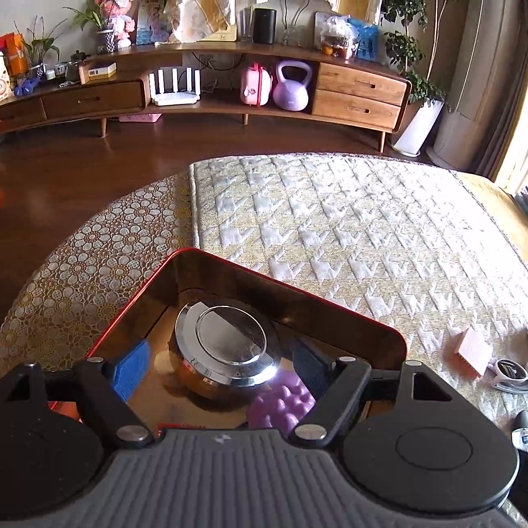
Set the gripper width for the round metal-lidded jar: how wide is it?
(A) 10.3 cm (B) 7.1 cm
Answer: (B) 7.1 cm
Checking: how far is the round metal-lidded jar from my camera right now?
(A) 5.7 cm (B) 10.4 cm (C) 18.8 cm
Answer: (C) 18.8 cm
